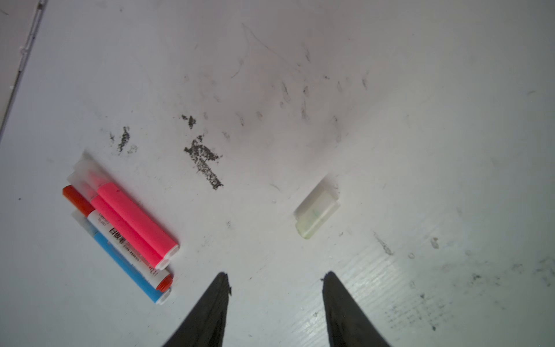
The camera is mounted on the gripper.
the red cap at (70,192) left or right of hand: left
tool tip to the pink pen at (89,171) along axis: 11.8 cm
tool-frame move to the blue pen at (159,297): left 11.6 cm; down 10.6 cm; forward 6.0 cm
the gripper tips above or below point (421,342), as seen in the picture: above
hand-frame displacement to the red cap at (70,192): left 21.3 cm; down 2.2 cm; forward 11.2 cm
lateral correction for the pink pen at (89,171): left 19.0 cm
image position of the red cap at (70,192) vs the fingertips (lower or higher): higher
